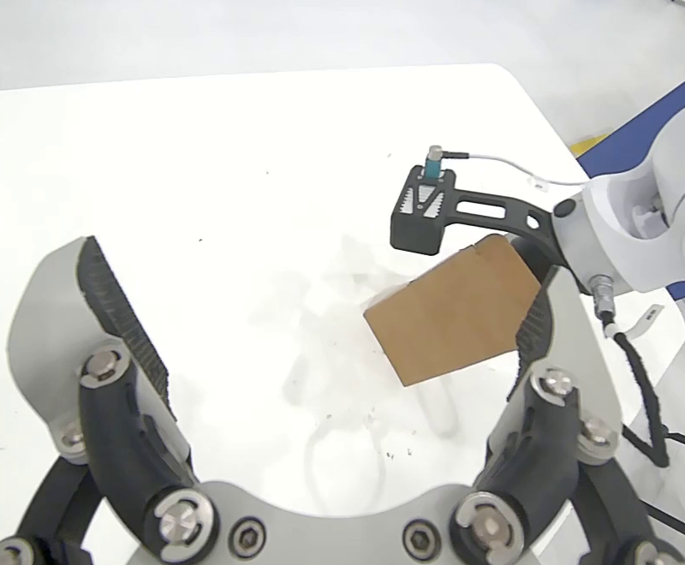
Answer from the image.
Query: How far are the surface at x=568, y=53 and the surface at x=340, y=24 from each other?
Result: Measured point to point, the surface at x=568, y=53 and the surface at x=340, y=24 are 2.1 meters apart.
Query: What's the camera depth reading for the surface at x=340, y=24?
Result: Looking through the camera, the surface at x=340, y=24 is about 1.8 meters away.
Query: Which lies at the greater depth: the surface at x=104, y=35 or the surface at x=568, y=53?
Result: As for the surface at x=104, y=35 and the surface at x=568, y=53, the farther away is the surface at x=568, y=53.
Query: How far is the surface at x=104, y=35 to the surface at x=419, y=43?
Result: The straight-line distance between the surface at x=104, y=35 and the surface at x=419, y=43 is 1.5 meters.
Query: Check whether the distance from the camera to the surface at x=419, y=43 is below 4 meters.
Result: yes
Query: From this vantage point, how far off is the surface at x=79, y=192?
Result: By my estimate, the surface at x=79, y=192 is 0.3 meters from the camera.
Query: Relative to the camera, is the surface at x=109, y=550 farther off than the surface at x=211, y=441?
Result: no
